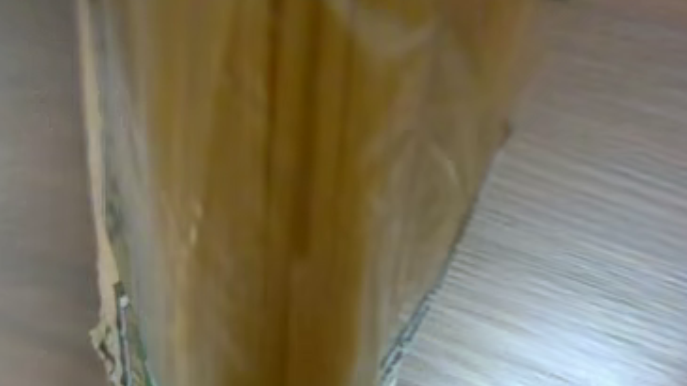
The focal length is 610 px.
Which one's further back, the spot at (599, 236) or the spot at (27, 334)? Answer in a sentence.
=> Between the spot at (599, 236) and the spot at (27, 334), the one lying at greater depth is the spot at (27, 334).
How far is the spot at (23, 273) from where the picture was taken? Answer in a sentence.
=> The range from the camera to the spot at (23, 273) is 140 mm.
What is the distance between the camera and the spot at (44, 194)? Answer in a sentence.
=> From the lens, the spot at (44, 194) is about 131 mm away.
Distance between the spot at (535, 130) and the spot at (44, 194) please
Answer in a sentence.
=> From the spot at (535, 130) to the spot at (44, 194) it is 103 mm.
